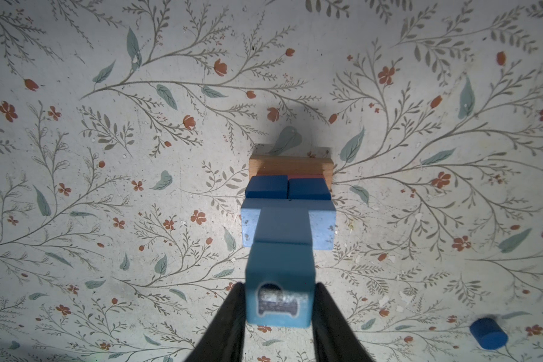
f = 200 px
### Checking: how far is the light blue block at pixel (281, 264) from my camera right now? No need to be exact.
9 cm

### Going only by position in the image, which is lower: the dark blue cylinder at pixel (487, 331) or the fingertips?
the dark blue cylinder at pixel (487, 331)

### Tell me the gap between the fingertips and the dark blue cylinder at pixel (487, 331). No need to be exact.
30 cm

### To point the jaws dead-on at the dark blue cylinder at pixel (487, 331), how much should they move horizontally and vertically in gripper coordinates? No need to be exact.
right 24 cm / down 17 cm

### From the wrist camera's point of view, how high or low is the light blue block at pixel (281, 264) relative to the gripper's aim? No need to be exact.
up 2 cm

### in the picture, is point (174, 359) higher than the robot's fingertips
no

